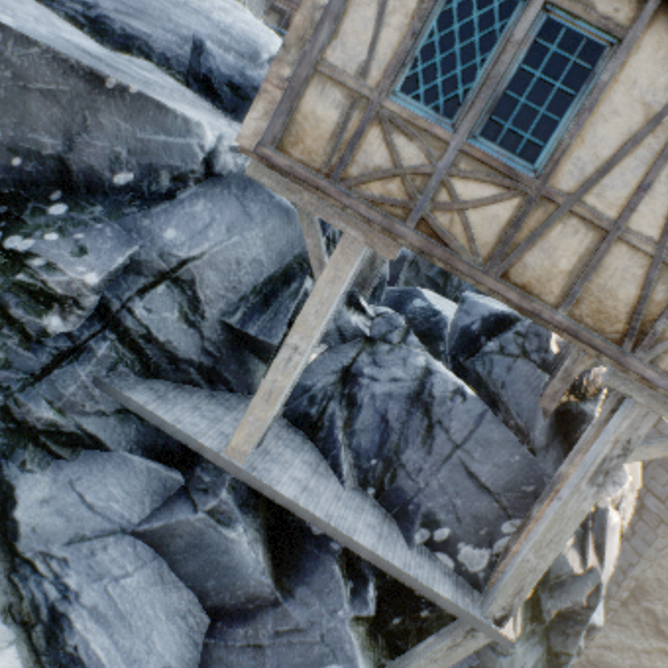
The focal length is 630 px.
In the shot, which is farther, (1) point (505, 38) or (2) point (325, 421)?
(2) point (325, 421)

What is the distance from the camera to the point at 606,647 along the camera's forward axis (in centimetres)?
1997

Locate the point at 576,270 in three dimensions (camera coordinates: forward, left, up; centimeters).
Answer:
(579, -226, 60)

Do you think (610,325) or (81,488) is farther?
(81,488)

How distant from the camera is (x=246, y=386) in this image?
863 centimetres

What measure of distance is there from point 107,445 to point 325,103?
4.69 meters

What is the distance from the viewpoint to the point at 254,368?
8.57 metres

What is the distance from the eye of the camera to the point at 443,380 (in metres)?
8.41

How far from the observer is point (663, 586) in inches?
874

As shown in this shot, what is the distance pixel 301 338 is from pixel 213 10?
5.17m

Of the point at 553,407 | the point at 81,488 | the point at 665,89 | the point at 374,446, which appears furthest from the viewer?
the point at 553,407

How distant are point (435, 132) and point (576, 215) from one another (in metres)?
1.51

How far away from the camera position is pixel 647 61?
5358mm

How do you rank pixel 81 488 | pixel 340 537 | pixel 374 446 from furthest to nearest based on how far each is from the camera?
pixel 374 446 > pixel 81 488 > pixel 340 537

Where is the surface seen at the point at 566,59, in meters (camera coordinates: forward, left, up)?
(5.49, -2.07, 2.44)

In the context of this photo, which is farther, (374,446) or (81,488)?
(374,446)

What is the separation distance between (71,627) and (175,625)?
1.12 metres

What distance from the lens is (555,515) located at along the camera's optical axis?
641cm

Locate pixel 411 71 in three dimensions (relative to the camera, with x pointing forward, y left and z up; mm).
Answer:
(5777, -728, 2454)

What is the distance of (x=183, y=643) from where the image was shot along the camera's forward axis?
7.16 m

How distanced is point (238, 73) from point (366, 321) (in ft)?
13.3

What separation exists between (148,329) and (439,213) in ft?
11.6

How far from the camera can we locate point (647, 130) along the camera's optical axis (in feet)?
17.8
